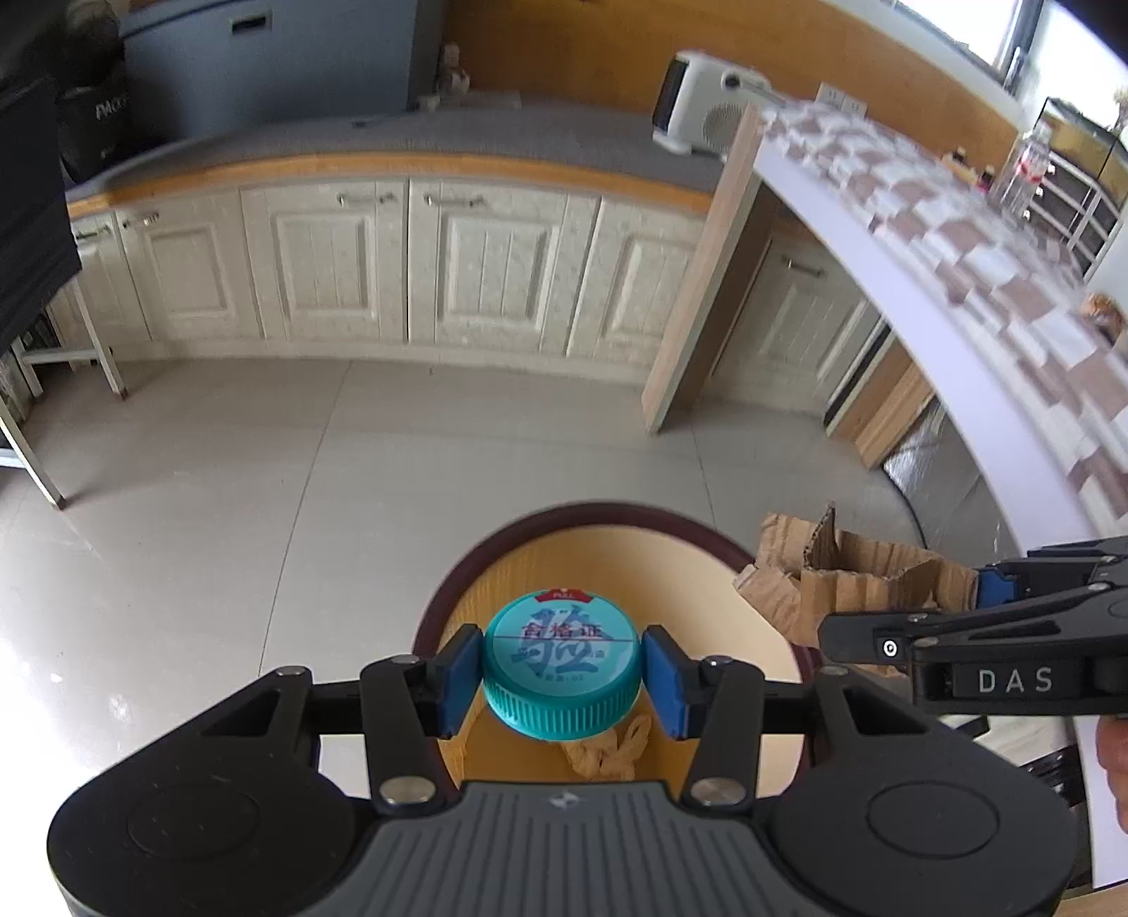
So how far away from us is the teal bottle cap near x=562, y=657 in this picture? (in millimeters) 135mm
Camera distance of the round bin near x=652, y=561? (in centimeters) 37.5cm
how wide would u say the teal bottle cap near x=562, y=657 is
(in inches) 1.6in
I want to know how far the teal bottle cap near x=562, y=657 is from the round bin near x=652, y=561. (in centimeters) 24.9cm
